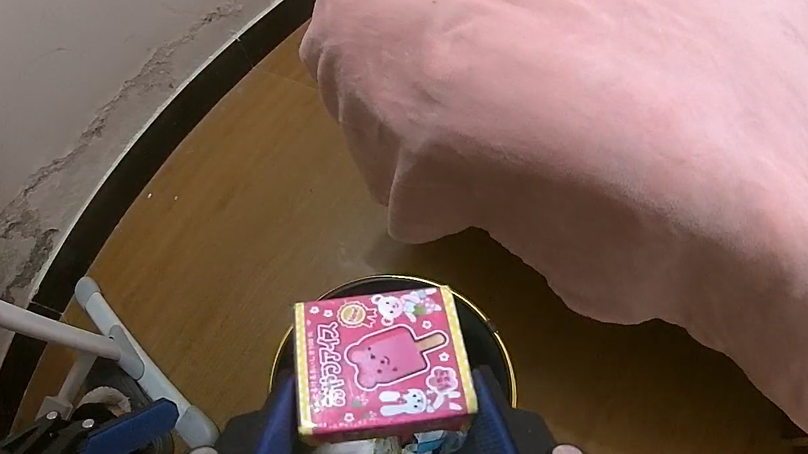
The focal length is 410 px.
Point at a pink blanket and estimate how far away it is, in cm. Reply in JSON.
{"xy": [602, 66], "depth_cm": 24.7}
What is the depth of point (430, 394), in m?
0.108
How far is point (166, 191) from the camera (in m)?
0.800
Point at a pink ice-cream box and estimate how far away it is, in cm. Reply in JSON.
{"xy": [381, 365], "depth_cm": 11.3}
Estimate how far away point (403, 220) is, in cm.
43.5
